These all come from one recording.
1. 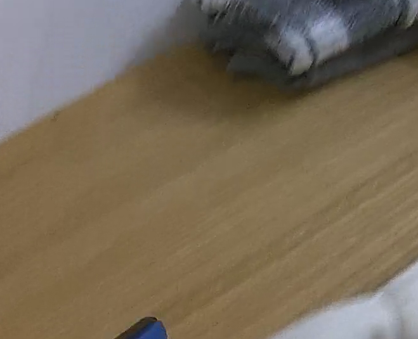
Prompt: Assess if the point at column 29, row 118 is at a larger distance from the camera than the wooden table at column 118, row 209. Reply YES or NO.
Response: YES.

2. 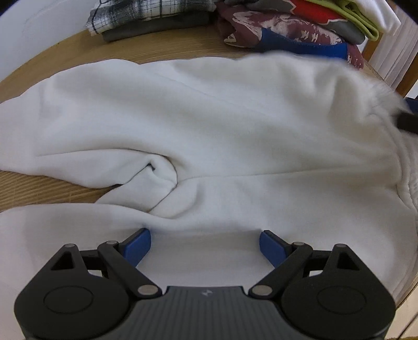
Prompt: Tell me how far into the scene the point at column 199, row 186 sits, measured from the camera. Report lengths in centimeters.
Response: 15.9 centimetres.

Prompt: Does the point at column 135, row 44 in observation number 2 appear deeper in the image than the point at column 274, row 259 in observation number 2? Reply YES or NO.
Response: YES.

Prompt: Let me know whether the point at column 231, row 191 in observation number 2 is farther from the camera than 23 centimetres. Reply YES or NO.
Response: NO.

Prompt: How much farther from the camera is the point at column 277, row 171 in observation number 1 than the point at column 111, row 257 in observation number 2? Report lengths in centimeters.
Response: 29.1 centimetres.

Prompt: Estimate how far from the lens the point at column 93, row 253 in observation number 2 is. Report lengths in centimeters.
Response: 8.7 centimetres.

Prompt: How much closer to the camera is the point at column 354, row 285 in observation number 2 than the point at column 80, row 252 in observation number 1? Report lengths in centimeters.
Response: 30.5 centimetres.

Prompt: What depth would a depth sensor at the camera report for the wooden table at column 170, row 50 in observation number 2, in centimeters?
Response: 29.8 centimetres.

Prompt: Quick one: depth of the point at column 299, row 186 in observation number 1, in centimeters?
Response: 34.8 centimetres.

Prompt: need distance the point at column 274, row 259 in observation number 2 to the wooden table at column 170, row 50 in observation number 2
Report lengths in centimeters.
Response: 37.0 centimetres.

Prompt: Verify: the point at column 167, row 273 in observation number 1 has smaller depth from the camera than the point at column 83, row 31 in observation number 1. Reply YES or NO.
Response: YES.

